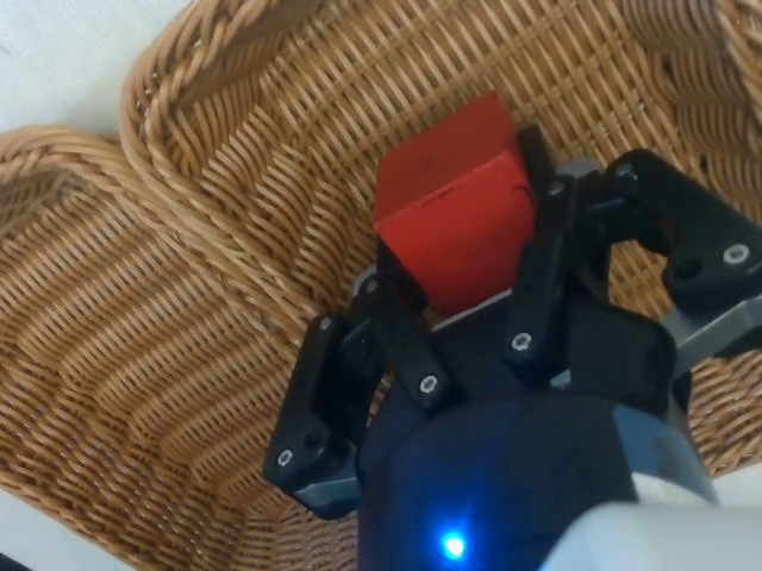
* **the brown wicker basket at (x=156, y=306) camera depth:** 36.1 centimeters
